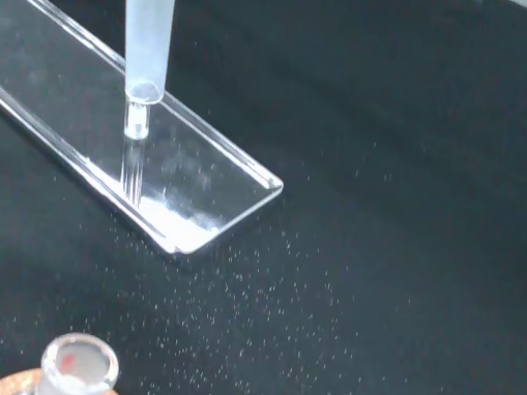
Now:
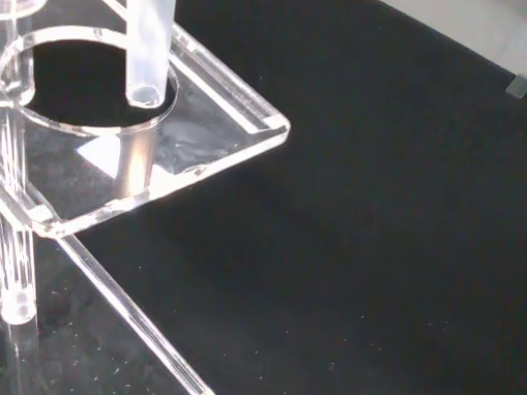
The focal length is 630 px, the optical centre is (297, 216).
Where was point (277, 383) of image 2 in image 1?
[322, 178]
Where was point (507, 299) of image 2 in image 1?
[480, 132]
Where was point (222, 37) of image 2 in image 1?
out of view
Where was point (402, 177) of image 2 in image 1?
[393, 54]
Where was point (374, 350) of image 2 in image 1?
[386, 160]
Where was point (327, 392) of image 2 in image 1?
[357, 183]
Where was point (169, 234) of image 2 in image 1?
[227, 89]
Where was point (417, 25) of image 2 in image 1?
out of view
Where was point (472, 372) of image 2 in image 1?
[458, 174]
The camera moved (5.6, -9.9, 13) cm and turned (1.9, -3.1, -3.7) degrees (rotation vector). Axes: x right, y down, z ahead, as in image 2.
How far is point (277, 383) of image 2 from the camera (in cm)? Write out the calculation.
In image 1: (322, 178)
Lens distortion: small
Corrected for the turn = (322, 178) rotated by (-1.9, 3.1, 3.7) degrees = (358, 202)
Shift in y = 202 - 383 = -181 px
Pixels from centre = 202 - 216 = -14 px
Depth = (focal length * move down - pixels from centre * move ahead) / shift = (630 * (-9.9) - (-14) * 13) / (-181) = (-6237 - (-182)) / (-181) = -6055 / (-181) = 33.5 cm
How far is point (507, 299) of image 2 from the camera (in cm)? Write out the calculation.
In image 1: (480, 132)
Lens distortion: small
Corrected for the turn = (480, 132) rotated by (-1.9, 3.1, 3.7) degrees = (521, 165)
Shift in y = 165 - 299 = -134 px
Pixels from centre = 165 - 216 = -51 px
Depth = (focal length * move down - pixels from centre * move ahead) / shift = (630 * (-9.9) - (-51) * 13) / (-134) = (-6237 - (-663)) / (-134) = -5574 / (-134) = 41.6 cm
